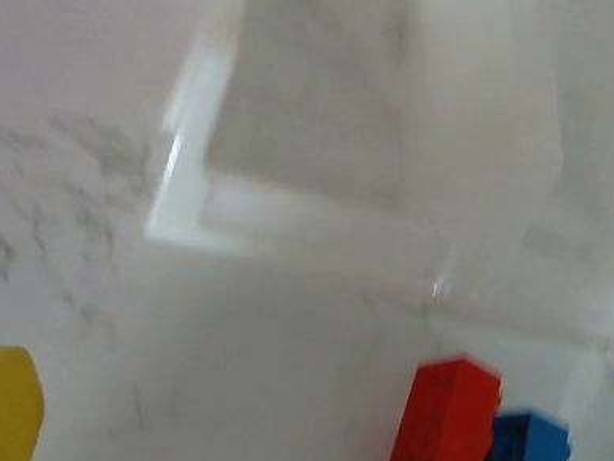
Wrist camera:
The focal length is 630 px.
The bin at (x=361, y=112) — depth? (in inches) Digits only. -> 11
Is the red brick at (x=440, y=453) in excess of 6 in from the lens? -> yes
Looking at this photo, what's the depth of the blue brick at (x=528, y=460)? (in inches) Digits only. -> 9
Would you say the spot at (x=611, y=120) sits under 26 in away from the camera? -> yes
the depth at the spot at (x=366, y=244)? (in inches) Digits only. -> 9
What's the camera depth reading for the spot at (x=85, y=200)? (in inches) Digits only. -> 9
